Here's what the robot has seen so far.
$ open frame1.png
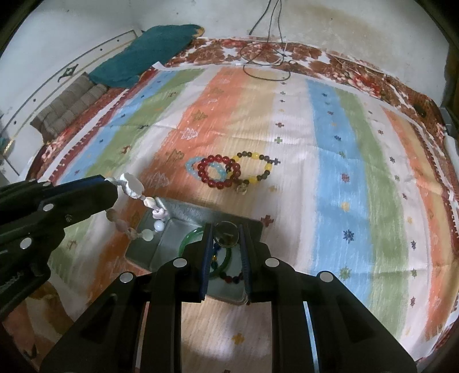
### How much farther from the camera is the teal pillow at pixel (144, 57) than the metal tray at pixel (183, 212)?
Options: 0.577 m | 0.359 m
0.359 m

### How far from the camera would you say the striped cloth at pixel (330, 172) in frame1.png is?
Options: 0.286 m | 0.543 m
0.286 m

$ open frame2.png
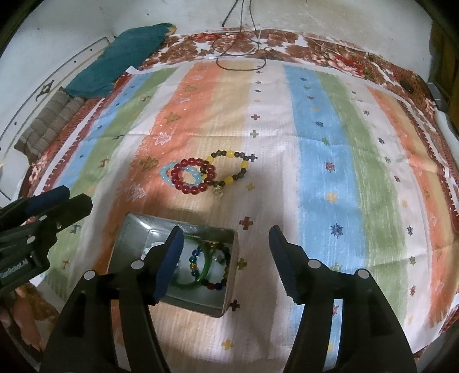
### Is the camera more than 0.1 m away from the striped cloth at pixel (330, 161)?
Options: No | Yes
Yes

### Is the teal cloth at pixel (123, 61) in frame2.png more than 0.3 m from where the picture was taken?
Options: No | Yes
Yes

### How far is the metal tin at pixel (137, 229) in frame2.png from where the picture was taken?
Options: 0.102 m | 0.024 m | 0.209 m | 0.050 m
0.209 m

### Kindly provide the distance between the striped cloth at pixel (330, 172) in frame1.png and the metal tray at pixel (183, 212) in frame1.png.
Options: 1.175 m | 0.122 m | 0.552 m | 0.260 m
0.260 m

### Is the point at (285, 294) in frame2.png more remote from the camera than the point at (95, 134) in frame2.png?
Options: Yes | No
No

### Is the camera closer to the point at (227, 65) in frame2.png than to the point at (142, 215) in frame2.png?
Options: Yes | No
No

